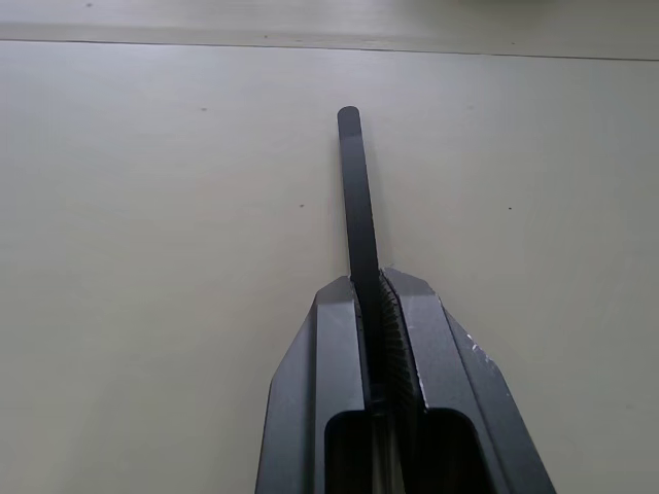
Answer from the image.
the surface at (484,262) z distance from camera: 11.0 centimeters
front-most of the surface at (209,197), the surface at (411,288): The surface at (411,288)
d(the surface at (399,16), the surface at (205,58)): 8.3 centimeters
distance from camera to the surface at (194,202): 12.1 centimeters
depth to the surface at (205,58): 15.9 centimeters
